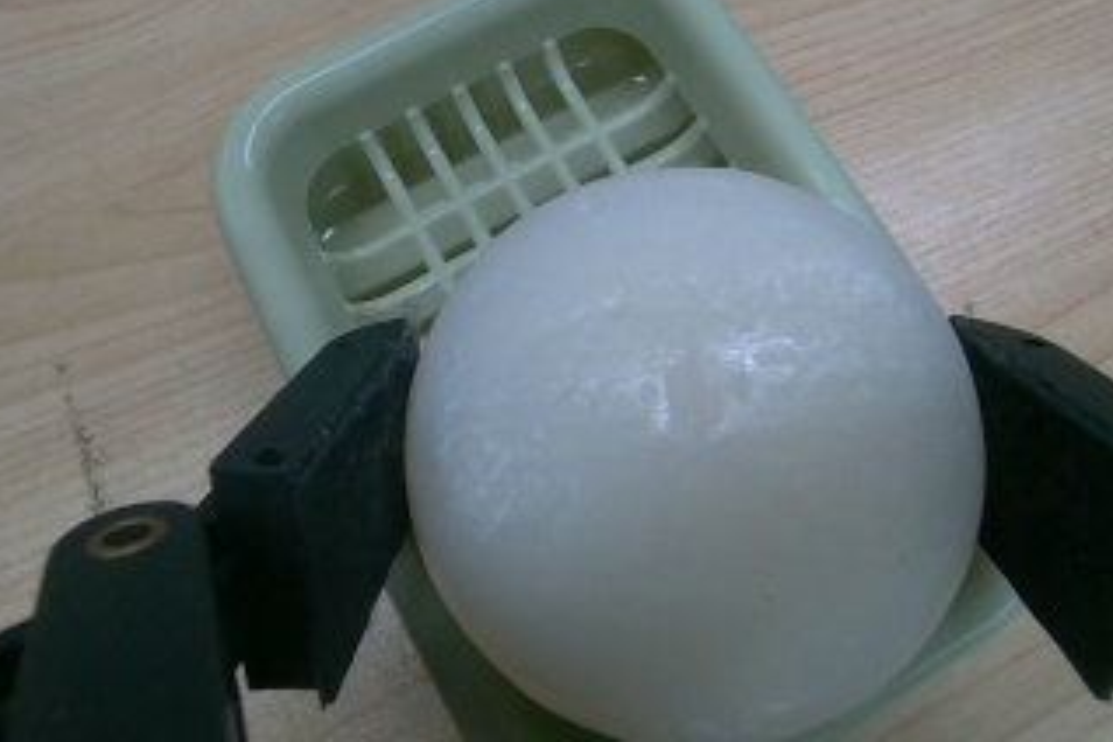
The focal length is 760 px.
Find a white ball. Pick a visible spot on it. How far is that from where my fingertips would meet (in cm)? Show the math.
Where the fingertips would meet: at (663, 372), depth: about 11.4 cm
White ball: at (698, 453), depth: about 7.0 cm
Ahead = object depth - fingertip depth = 7.0 - 11.4 = -4.4 cm
Right of the fingertips: about -0.1 cm
Down from the fingertips: about 0.4 cm
Straight-line distance = sqrt(ahead^2 + right^2 + down^2) = sqrt((-4.4)^2 + (-0.1)^2 + 0.4^2) = 4.4 cm
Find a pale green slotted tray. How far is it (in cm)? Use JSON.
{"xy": [579, 71], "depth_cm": 13.6}
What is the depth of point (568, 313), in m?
0.075
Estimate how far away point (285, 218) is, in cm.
11.5
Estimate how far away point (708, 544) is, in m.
0.069
